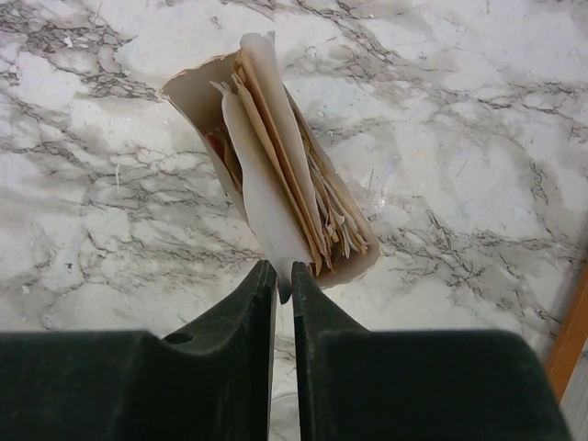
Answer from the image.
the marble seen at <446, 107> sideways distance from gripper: right by 14.0 cm
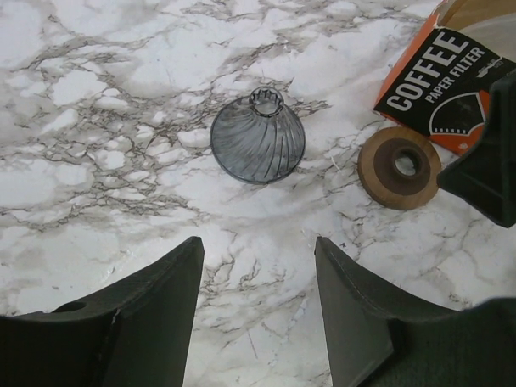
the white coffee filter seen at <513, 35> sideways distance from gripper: right by 21.5 cm
